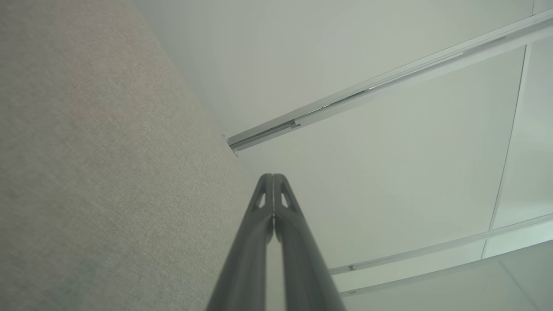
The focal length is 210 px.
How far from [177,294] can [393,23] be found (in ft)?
2.513

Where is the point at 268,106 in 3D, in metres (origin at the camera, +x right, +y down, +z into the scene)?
(-0.029, -0.196, 0.709)

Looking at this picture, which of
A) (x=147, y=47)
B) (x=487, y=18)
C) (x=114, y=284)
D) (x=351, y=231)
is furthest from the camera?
(x=351, y=231)

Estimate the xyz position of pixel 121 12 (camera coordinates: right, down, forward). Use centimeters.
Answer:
(-19.9, -19.4, 25.7)

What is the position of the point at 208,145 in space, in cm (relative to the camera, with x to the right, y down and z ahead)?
(-11.2, -3.1, 34.6)

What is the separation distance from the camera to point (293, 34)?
58.9 centimetres

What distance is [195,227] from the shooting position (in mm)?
238

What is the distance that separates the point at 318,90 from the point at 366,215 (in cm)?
66.5

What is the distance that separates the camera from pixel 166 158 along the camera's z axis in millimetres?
233

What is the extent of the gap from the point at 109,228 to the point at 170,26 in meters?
0.618

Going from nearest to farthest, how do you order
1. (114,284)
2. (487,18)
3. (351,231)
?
(114,284) < (487,18) < (351,231)

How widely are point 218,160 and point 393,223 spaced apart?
102.0 cm

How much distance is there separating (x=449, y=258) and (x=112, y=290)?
161.1 centimetres

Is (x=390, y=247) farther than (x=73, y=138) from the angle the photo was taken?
Yes

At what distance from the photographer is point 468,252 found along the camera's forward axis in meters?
1.173

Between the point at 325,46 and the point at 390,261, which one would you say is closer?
the point at 325,46

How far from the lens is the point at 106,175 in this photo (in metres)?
0.163

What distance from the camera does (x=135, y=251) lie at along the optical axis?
16.4 cm

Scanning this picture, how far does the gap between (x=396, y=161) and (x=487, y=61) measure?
419 millimetres

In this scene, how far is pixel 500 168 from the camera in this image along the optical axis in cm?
85.6

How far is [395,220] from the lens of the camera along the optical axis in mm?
1041

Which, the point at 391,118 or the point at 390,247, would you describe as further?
the point at 390,247

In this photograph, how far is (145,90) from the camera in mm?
243
